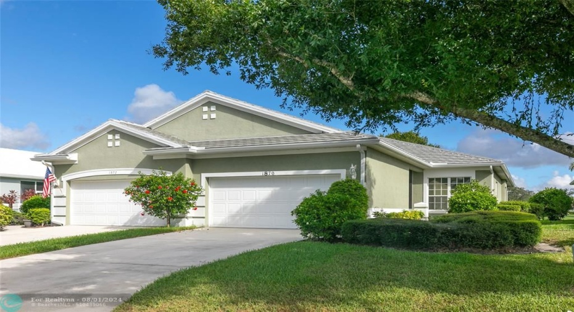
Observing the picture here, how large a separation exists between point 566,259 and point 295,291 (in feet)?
18.5

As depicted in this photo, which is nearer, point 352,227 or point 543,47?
point 543,47

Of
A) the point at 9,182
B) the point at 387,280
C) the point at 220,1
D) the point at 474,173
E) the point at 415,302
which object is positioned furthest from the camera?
the point at 9,182

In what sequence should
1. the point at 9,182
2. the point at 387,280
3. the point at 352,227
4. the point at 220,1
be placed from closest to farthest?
the point at 387,280
the point at 220,1
the point at 352,227
the point at 9,182

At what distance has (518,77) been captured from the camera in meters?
7.52

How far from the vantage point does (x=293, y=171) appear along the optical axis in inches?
639

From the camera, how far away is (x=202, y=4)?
808 cm

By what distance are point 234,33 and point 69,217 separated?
49.8ft

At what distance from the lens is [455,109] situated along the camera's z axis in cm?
732

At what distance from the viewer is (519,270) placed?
7.32 meters

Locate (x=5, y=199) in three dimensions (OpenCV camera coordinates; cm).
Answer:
(-1612, 251, 2584)

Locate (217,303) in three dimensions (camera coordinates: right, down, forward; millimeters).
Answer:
(-892, 1895, 5801)

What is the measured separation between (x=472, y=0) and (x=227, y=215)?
487 inches

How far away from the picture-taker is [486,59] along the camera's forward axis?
23.4ft

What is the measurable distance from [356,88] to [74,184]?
640 inches

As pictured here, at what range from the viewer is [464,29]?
7.39m

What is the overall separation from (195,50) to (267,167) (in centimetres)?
830

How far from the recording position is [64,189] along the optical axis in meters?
19.5

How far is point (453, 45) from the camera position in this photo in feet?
22.3

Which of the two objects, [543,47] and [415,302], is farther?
[543,47]

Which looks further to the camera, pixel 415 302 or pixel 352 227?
pixel 352 227

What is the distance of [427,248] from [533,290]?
3837 millimetres

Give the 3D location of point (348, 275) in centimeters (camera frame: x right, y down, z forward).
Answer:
(95, 185, 701)
